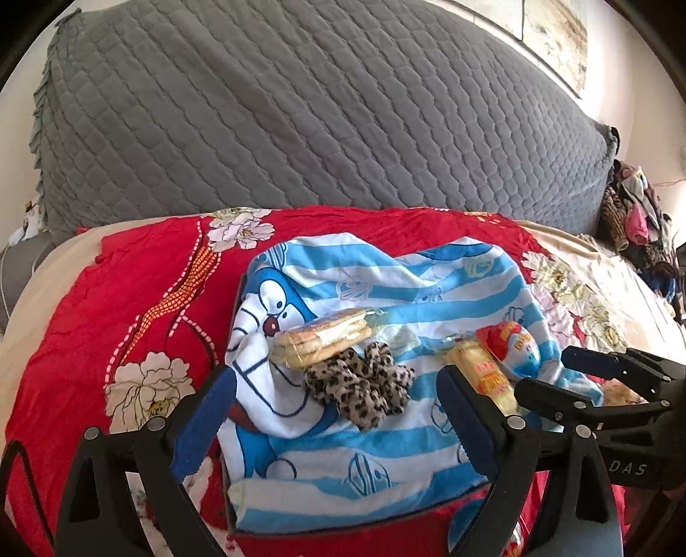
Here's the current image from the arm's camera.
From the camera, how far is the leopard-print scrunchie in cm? 15.1 centimetres
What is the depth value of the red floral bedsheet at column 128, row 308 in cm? 20.7 centimetres
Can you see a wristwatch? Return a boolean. False
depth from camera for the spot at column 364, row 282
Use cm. 25.4 centimetres
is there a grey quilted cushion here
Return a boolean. True
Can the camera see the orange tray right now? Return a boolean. False
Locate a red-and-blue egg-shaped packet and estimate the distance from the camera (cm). column 515, row 346, 18.8 centimetres
